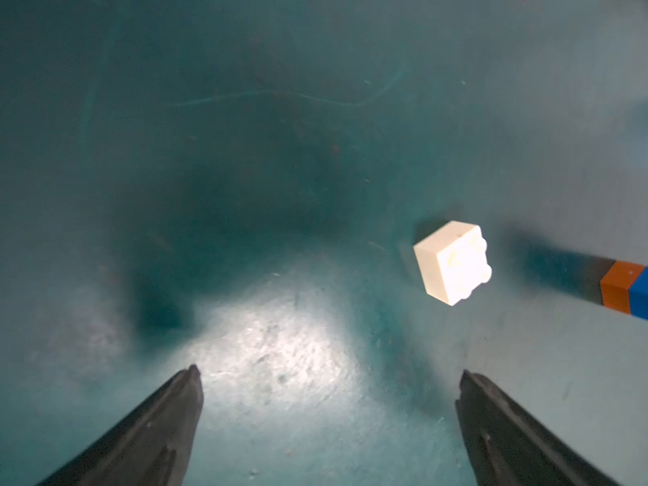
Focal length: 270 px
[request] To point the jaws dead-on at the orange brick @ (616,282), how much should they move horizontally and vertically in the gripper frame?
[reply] Right 25.0cm, down 5.3cm.
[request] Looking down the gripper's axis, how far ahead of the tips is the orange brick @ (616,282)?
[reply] ~13.3cm.
